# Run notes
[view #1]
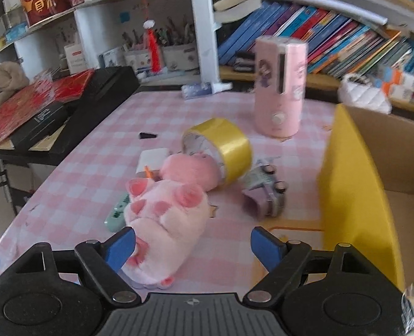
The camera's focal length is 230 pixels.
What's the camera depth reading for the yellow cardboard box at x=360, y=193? 156 mm.
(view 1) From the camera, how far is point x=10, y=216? Somewhere near 989 mm.
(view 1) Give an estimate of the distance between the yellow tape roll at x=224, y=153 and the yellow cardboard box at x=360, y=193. Approximately 146 mm.
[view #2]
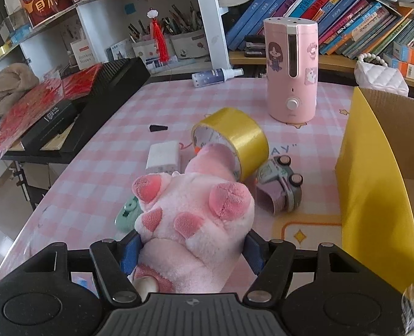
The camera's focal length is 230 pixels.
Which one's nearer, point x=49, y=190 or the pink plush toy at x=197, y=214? The pink plush toy at x=197, y=214 is closest.
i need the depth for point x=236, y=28 Approximately 513 mm.
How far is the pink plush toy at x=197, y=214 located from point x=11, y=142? About 676 mm apart.
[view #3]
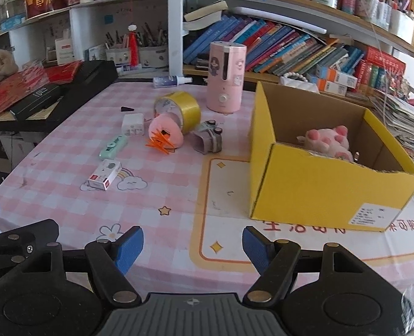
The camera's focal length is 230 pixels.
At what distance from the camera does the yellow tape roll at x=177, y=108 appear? About 392 mm.
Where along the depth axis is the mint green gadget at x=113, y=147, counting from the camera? The camera is 378 mm from the mint green gadget at x=113, y=147.
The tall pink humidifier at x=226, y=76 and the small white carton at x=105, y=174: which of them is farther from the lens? The tall pink humidifier is the more distant one.
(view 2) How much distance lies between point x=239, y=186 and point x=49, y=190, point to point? 365 mm or so.
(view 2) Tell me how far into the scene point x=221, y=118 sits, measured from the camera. That's 246 mm.
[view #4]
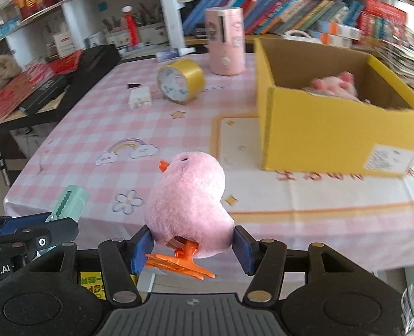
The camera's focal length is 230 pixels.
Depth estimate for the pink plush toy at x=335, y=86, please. 323 mm, roughly.
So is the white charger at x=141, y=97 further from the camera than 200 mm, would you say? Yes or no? Yes.
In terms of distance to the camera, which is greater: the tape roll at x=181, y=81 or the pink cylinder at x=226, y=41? The pink cylinder is more distant.
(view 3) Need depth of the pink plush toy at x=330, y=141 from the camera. About 350 mm.
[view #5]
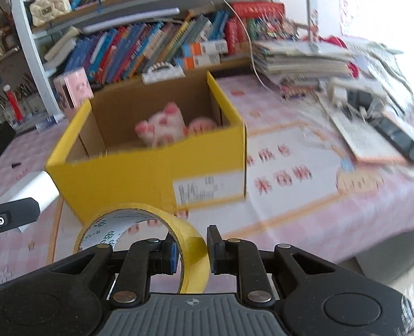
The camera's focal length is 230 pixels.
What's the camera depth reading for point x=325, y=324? About 41 mm.
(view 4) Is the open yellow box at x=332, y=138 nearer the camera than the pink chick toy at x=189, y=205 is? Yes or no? No.
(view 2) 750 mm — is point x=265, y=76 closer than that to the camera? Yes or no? Yes.
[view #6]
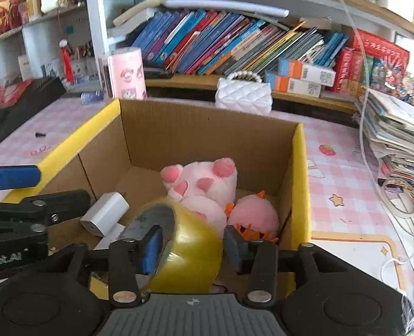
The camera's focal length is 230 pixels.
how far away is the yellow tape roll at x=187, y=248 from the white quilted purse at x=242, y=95 Roughly 428 mm.
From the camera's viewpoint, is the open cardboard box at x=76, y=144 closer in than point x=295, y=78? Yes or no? Yes.
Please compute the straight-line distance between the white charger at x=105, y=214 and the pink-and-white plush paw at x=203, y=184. Best guess: 117 mm.
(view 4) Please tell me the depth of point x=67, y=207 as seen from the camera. Looks like 156 mm.
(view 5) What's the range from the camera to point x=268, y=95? About 583 mm.
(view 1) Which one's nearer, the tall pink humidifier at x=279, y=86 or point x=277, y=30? Closer: the tall pink humidifier at x=279, y=86
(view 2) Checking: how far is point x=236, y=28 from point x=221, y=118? They're about 412 mm apart.
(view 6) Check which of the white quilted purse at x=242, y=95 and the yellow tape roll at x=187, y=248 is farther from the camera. Looks like the white quilted purse.
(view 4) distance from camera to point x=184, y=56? I'd estimate 649 mm.
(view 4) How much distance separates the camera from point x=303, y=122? The depth is 232 mm.
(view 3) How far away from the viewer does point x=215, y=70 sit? Somewhere near 485 mm.
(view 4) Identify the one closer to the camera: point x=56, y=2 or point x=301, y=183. The closer one is point x=301, y=183.
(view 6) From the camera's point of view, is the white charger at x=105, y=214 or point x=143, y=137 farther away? Point x=143, y=137 is further away.
